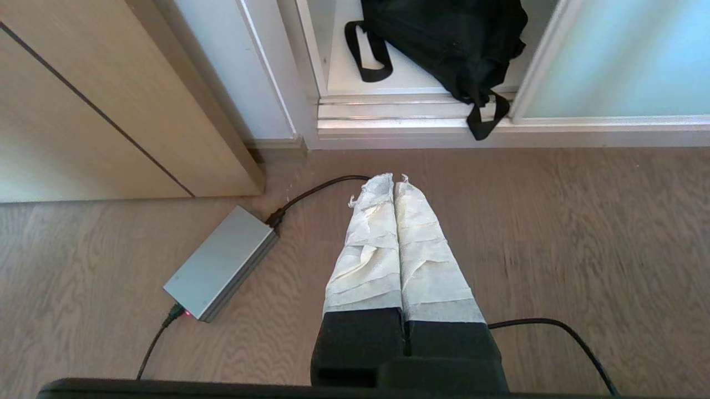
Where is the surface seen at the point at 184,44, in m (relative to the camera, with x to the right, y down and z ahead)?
(-0.268, -0.252, 0.560)

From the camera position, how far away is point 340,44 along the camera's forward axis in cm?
89.5

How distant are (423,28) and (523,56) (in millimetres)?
253

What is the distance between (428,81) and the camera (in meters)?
0.840

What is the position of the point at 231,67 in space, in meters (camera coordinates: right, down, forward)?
(-0.212, -0.234, 0.611)

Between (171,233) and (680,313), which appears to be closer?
(680,313)

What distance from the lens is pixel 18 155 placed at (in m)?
0.645

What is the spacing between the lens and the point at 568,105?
2.379 feet

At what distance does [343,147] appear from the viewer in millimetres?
866

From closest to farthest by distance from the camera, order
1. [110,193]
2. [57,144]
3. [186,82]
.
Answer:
[186,82] → [57,144] → [110,193]

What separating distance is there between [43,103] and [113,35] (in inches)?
8.19

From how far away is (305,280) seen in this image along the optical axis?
74.4 centimetres

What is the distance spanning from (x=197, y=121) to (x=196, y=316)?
1.195ft

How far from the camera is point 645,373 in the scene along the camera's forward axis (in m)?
0.625

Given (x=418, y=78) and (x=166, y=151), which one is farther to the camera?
(x=418, y=78)

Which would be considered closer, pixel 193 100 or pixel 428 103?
pixel 193 100

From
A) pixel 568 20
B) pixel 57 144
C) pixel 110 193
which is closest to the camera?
pixel 568 20

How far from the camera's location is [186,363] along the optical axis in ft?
2.278

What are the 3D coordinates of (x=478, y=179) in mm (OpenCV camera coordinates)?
(276, -58, 810)

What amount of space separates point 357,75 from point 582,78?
0.467 metres

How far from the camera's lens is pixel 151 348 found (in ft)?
2.338

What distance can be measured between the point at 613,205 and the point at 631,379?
0.340 meters

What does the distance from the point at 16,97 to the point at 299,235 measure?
19.90 inches
